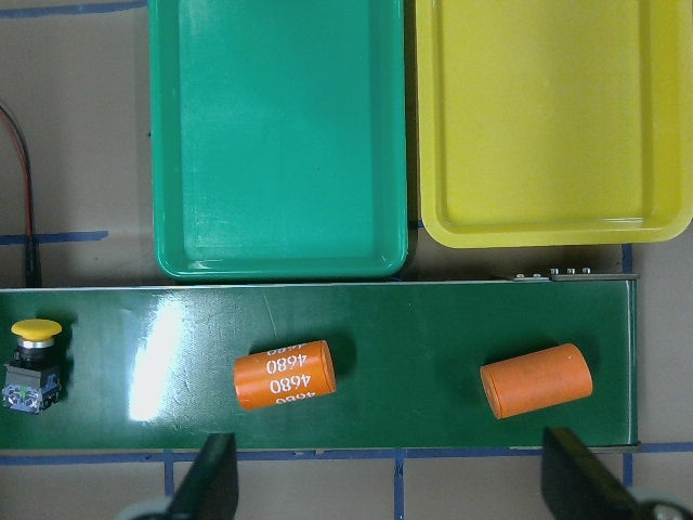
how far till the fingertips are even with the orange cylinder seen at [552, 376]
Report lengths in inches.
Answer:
10.5 inches.
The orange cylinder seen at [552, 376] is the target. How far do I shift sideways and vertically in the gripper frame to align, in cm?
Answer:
Right: 16.2 centimetres, then down: 7.2 centimetres.
